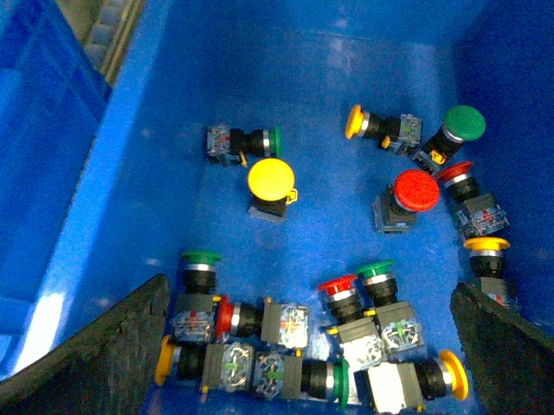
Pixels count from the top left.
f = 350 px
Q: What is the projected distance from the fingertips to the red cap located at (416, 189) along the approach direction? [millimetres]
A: ~168 millimetres.
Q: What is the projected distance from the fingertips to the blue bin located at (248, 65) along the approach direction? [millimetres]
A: ~364 millimetres.
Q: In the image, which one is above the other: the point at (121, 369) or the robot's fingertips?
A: The robot's fingertips.
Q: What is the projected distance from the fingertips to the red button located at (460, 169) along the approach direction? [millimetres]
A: ~221 millimetres.
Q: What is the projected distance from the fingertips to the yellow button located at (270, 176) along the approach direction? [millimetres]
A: ~187 millimetres.
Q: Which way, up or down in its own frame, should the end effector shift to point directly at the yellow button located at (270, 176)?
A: Down.
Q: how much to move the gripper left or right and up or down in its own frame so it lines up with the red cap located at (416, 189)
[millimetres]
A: 102 millimetres to the right; 53 millimetres down.
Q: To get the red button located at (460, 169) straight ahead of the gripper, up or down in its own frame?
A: Down.
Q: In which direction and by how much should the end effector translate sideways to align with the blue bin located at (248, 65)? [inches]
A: 1.7 inches to the left.
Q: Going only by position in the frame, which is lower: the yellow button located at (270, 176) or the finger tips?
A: The finger tips.
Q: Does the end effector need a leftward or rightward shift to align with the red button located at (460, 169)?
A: Right.
